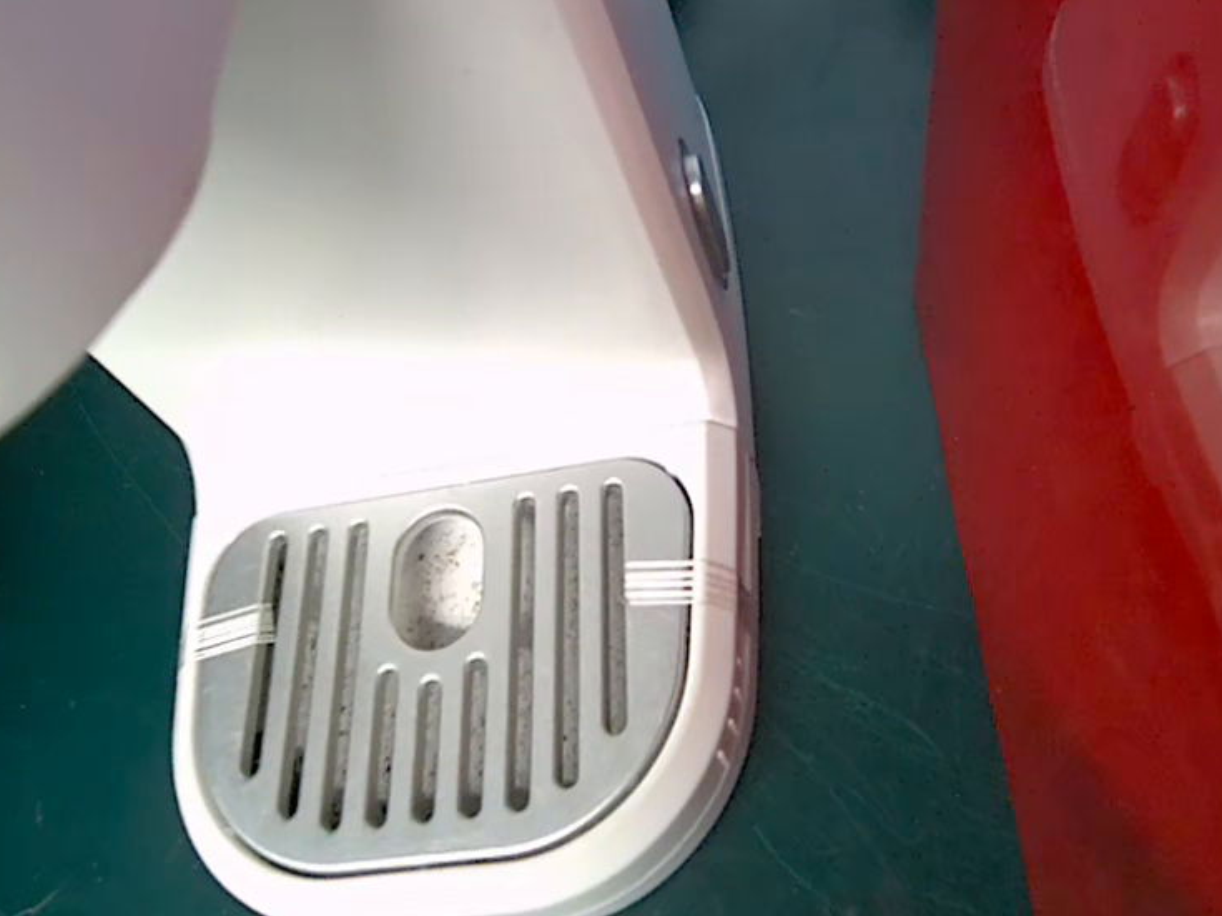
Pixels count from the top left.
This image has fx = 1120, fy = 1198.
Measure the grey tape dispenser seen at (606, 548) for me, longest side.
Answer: I can't find the grey tape dispenser in this picture.
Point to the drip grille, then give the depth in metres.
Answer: (458, 664), 0.217m
